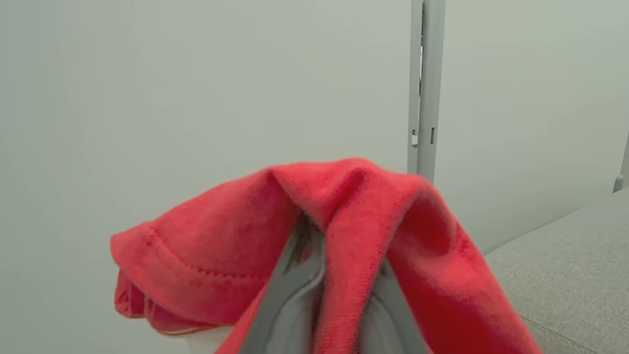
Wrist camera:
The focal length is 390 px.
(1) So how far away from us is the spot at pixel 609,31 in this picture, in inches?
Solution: 42.6 inches.
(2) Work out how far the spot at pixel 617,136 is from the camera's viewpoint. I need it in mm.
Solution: 1272 millimeters.
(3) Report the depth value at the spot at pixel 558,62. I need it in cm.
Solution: 98.1 centimeters.
